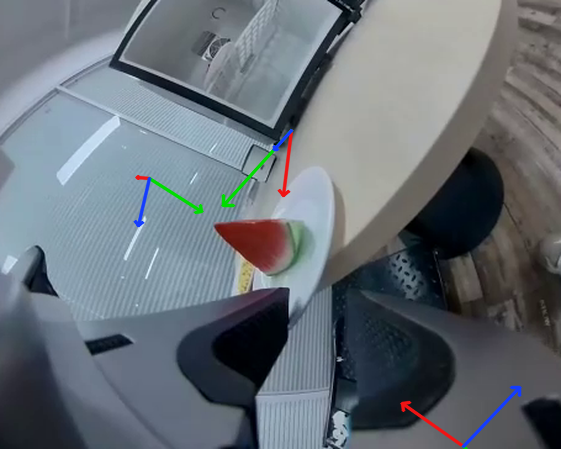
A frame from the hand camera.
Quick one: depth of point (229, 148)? 114.5 cm
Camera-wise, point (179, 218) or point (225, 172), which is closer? Point (179, 218)
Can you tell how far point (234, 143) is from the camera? 117.7 cm
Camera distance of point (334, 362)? 76.1 cm
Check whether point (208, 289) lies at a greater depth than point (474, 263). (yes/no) Yes
